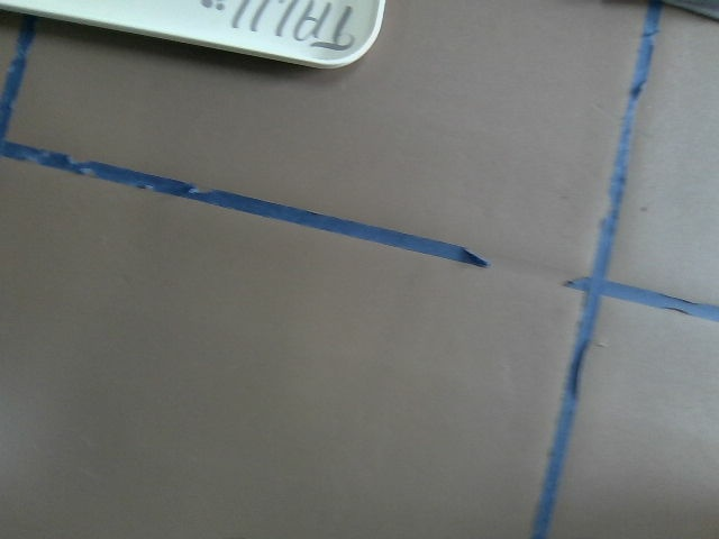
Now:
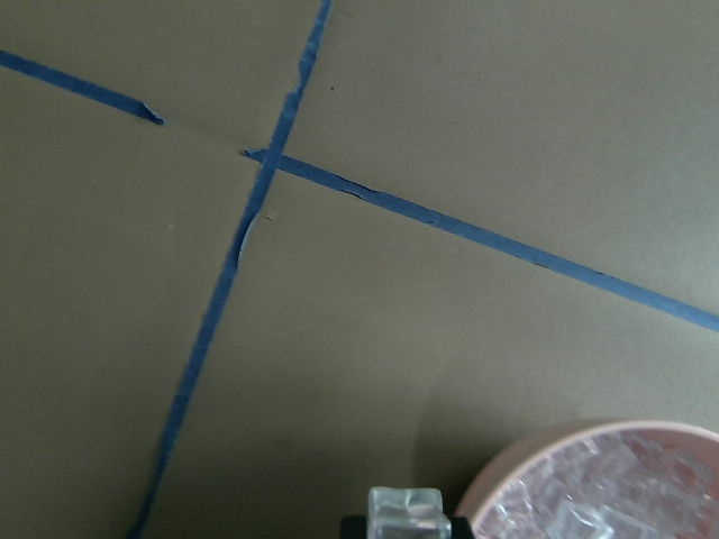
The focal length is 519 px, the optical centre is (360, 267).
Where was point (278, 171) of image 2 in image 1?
[602, 297]
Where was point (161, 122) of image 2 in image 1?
[484, 265]
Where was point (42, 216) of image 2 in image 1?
[379, 372]
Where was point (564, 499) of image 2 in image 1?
out of view
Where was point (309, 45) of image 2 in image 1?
[616, 169]
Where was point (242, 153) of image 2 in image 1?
[566, 284]
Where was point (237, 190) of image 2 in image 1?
[566, 322]
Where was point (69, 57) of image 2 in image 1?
[384, 209]
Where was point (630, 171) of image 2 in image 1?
out of view
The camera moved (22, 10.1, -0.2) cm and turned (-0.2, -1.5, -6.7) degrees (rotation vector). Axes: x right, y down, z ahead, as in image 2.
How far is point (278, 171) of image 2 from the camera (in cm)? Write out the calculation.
Match in image 1: (602, 297)
Lens distortion: small
Without the rotation = (602, 297) rotated by (0.2, 1.5, 6.7) degrees = (614, 325)
Parallax in x = 614 - 278 = 336 px
Pixels from centre = 614 - 360 = 254 px
Depth = (focal length · move right - pixels from centre · move ahead) / parallax = (519 · 22 - 254 · (-0.2)) / 336 = (11418 - (-50.8)) / 336 = 11468.8 / 336 = 34.1 cm
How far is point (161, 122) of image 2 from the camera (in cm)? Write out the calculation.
Match in image 1: (484, 265)
Lens distortion: small
Without the rotation = (484, 265) rotated by (0.2, 1.5, 6.7) degrees = (498, 279)
Parallax in x = 498 - 161 = 337 px
Pixels from centre = 498 - 360 = 138 px
Depth = (focal length · move right - pixels from centre · move ahead) / parallax = (519 · 22 - 138 · (-0.2)) / 337 = (11418 - (-27.6)) / 337 = 11445.6 / 337 = 34.0 cm
